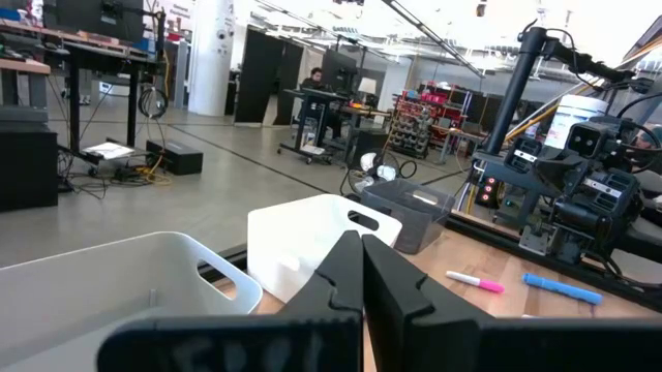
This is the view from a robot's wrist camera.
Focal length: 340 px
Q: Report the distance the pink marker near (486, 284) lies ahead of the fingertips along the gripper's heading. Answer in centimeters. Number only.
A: 23.9
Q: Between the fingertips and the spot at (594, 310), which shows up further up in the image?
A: The fingertips.
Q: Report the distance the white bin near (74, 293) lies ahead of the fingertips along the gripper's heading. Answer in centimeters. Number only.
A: 12.2
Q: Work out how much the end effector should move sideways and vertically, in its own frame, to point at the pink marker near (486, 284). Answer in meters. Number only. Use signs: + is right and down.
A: (0.171, 0.188)
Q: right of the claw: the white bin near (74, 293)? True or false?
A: False.
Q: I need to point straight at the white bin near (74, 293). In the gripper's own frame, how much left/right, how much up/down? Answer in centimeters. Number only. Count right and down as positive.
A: (-21.7, 11.3)
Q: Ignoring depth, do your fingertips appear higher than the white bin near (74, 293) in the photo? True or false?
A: True.
